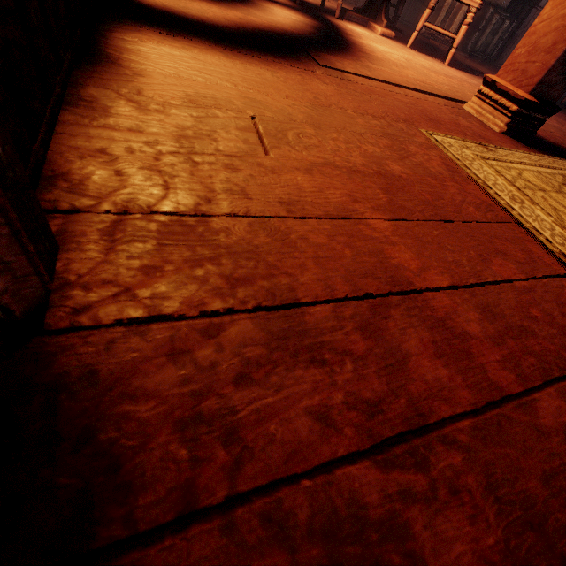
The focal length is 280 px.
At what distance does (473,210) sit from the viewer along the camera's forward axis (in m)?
0.93

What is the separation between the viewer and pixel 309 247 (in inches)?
23.1

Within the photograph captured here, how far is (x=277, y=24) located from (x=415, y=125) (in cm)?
139

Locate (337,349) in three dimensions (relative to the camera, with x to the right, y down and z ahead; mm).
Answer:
(87, 106, 451)

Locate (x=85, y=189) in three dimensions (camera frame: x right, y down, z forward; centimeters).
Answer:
(-36, -17, 52)

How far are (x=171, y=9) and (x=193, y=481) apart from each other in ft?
6.70

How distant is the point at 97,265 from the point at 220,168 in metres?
0.38

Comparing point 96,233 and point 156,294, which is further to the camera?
point 96,233

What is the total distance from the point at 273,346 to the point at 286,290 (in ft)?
0.37

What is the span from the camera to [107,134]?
0.64m

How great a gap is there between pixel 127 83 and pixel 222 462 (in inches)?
39.3

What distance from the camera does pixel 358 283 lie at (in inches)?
22.1

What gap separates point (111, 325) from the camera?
38 cm

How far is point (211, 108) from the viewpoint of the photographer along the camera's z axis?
867 millimetres

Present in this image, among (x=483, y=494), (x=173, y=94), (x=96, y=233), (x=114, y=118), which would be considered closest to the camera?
(x=483, y=494)

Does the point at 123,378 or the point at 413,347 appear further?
the point at 413,347

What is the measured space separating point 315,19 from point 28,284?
343 centimetres

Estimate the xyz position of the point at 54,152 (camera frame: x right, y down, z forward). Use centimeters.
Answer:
(-45, -26, 55)

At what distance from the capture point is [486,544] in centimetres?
34

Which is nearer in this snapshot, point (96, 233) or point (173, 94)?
point (96, 233)

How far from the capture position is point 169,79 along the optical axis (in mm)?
914

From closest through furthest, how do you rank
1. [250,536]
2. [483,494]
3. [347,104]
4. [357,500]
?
1. [250,536]
2. [357,500]
3. [483,494]
4. [347,104]
